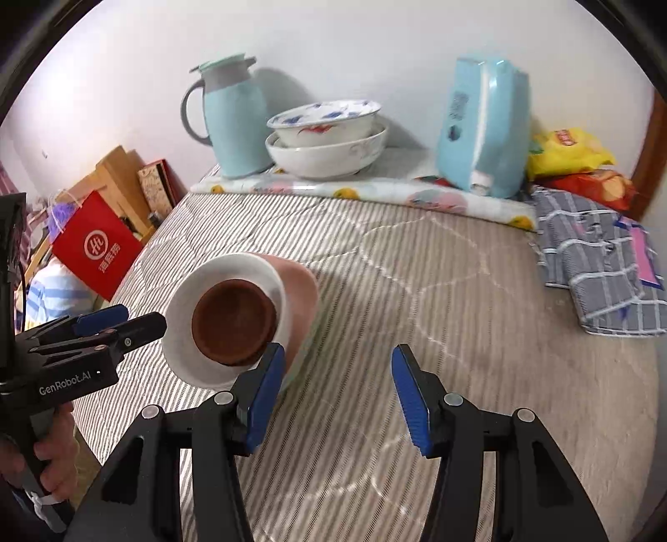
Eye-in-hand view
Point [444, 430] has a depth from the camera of 0.067 meters.
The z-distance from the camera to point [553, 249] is 0.222 meters.
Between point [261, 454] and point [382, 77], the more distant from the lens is point [382, 77].
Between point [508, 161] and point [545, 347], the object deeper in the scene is point [508, 161].
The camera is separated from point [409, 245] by 0.295 meters.
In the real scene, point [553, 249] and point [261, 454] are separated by 0.379 meters, point to point.
